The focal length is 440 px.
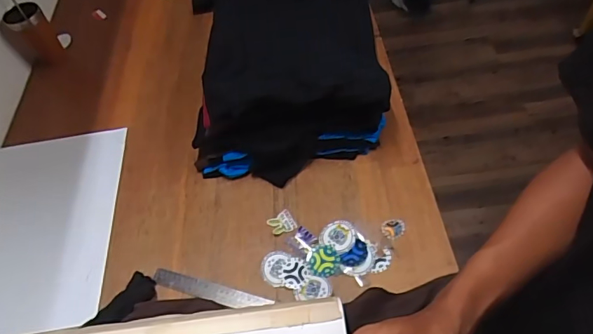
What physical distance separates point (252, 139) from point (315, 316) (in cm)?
37.4

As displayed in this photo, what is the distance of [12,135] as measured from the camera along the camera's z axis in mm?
1034

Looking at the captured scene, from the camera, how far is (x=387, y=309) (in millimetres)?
676

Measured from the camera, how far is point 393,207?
2.685 ft

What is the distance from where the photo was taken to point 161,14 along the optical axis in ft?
3.990

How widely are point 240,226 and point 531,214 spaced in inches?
20.92

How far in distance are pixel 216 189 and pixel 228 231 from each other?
0.309 ft

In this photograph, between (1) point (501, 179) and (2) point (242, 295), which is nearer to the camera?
(2) point (242, 295)

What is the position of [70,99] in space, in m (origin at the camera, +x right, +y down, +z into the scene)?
(-0.567, -0.172, 1.124)

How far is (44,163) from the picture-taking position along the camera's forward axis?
3.245 ft

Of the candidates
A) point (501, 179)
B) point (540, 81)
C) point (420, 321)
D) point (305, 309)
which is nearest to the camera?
point (420, 321)

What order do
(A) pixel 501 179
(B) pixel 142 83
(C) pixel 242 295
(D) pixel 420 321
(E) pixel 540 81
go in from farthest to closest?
(E) pixel 540 81, (A) pixel 501 179, (B) pixel 142 83, (C) pixel 242 295, (D) pixel 420 321

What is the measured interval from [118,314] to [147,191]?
0.256 meters

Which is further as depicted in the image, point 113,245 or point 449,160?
point 449,160

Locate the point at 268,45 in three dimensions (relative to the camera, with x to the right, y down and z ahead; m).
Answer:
(-0.082, -0.357, 1.275)

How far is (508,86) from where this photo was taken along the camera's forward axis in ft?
6.425

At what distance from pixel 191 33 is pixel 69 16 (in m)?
0.337

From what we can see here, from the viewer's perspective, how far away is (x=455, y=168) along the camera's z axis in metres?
1.748

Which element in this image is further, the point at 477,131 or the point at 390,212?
the point at 477,131

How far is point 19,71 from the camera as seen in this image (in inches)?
41.93

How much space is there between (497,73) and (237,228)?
167.9 cm

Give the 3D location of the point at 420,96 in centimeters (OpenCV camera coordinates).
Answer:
(56.9, -32.2, 196.1)

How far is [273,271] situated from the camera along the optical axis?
771 mm
